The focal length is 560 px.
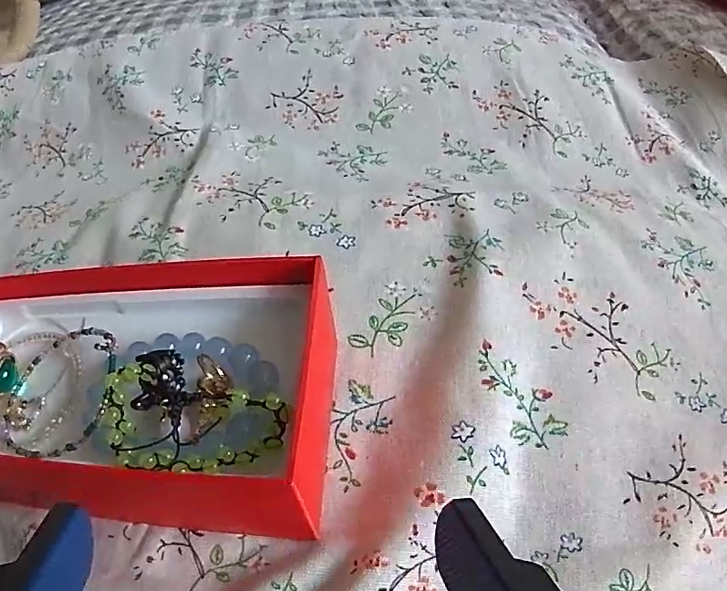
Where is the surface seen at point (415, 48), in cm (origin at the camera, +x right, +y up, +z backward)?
(4.6, 19.3, -41.1)

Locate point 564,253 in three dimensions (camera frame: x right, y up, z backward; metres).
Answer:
(0.106, 0.024, -0.285)

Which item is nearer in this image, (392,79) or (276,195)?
(276,195)

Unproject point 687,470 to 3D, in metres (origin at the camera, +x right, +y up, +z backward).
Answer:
(0.142, -0.068, -0.205)

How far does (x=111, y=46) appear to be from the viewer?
0.42 m

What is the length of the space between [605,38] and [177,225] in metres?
0.49

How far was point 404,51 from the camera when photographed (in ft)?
1.34

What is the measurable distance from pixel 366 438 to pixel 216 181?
202 mm

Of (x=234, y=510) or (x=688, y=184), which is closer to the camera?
(x=234, y=510)

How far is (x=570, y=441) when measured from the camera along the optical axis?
8.65 inches

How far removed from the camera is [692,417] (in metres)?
0.22

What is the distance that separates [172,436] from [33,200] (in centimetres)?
29.9

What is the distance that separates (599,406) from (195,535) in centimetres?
17.9

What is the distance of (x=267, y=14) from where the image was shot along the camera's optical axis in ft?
1.52

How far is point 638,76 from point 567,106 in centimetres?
11.3

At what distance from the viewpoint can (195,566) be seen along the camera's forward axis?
0.19 metres

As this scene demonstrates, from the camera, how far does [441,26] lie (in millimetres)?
425

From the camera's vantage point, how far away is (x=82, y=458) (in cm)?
17.6

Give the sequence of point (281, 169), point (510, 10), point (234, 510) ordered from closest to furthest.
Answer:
1. point (234, 510)
2. point (281, 169)
3. point (510, 10)

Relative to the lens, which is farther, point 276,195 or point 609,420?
point 276,195

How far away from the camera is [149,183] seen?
1.205ft

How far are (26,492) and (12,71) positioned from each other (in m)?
0.43

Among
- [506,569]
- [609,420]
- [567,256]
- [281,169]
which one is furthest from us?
[281,169]
